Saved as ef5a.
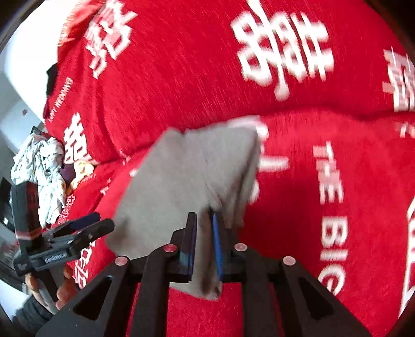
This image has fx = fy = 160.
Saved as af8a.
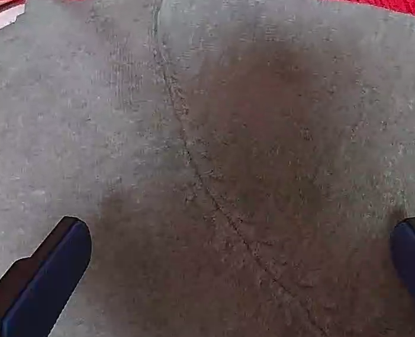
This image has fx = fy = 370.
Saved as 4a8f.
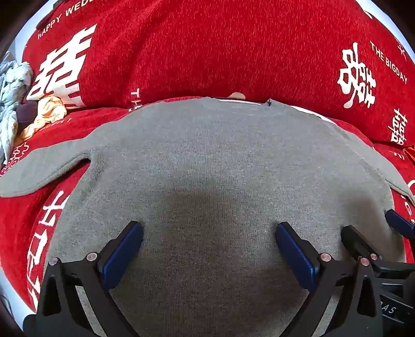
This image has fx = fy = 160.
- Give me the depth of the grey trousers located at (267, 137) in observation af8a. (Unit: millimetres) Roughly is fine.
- Somewhere near 129 millimetres.
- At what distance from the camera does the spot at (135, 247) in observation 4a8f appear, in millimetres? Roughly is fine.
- I'd say 93 millimetres.
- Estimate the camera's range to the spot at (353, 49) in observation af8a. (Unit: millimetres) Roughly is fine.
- The spot at (353, 49) in observation af8a sits about 135 millimetres away.
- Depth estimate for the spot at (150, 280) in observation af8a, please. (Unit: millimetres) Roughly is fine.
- Close to 122 millimetres.
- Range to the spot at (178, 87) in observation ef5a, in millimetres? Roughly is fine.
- Around 296 millimetres.
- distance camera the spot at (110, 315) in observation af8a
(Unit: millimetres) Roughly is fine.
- Close to 121 millimetres.
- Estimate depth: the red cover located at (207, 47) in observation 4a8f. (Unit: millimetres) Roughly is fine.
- 246 millimetres, roughly.
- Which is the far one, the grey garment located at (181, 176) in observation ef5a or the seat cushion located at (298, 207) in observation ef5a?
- The farther one is the grey garment.
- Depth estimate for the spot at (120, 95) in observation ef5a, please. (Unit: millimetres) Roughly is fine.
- Roughly 352 millimetres from the viewpoint.
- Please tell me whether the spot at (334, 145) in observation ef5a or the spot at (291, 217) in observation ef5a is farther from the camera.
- Probably the spot at (334, 145) in observation ef5a.
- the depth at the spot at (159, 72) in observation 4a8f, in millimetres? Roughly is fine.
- Somewhere near 293 millimetres.
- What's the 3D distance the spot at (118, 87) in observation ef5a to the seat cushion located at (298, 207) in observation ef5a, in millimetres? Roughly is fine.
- 476 millimetres
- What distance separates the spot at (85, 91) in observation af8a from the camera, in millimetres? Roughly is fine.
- About 165 millimetres from the camera.
